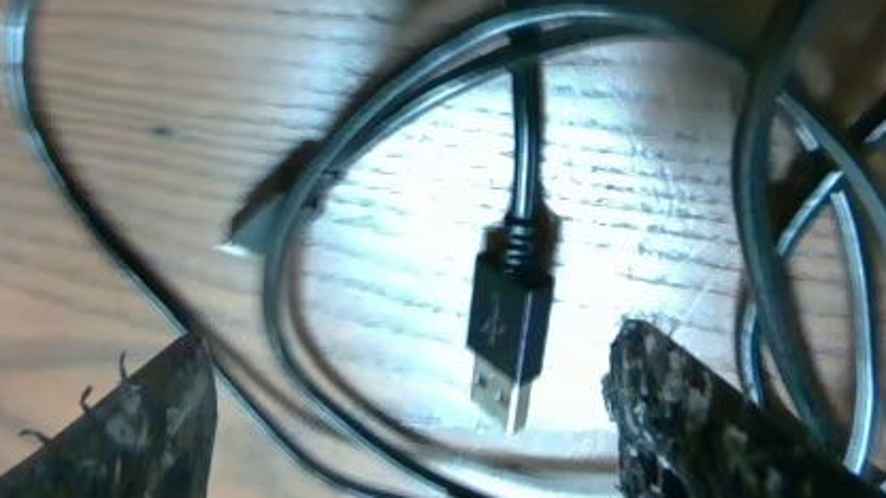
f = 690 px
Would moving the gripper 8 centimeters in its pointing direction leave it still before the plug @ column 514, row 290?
no
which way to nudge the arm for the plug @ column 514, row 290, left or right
right
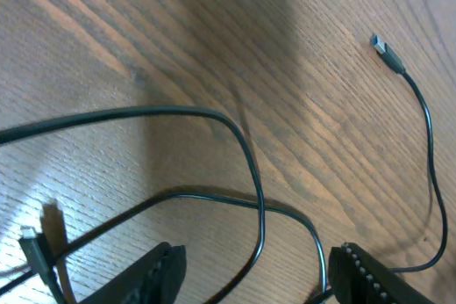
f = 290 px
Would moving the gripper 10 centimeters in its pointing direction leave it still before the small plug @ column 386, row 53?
yes
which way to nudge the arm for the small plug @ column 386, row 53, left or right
right
